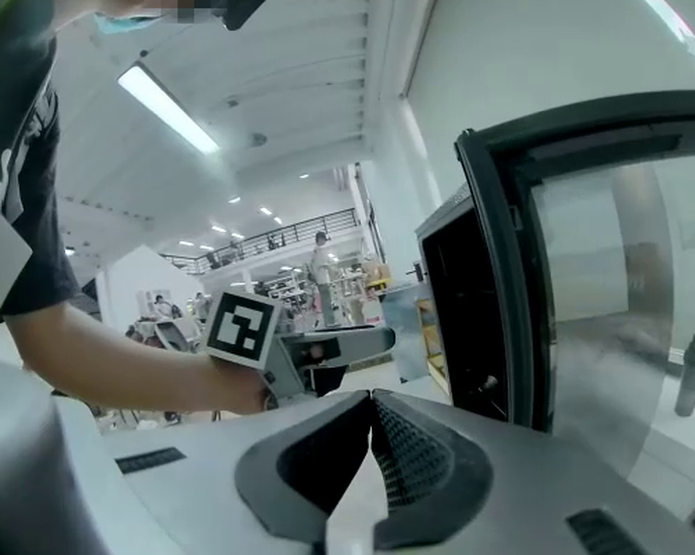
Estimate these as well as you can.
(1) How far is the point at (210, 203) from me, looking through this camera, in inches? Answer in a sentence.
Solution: From the viewpoint of this photo, the point at (210, 203) is 118.3 in away.
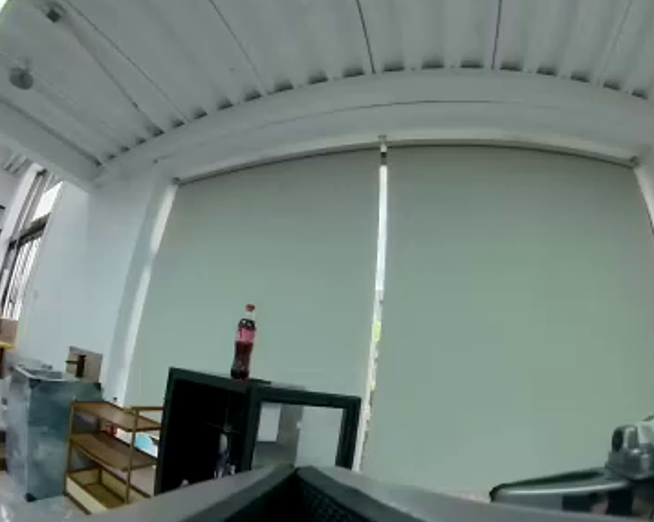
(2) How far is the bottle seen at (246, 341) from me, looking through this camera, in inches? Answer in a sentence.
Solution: From the viewpoint of this photo, the bottle seen at (246, 341) is 32.3 in away.
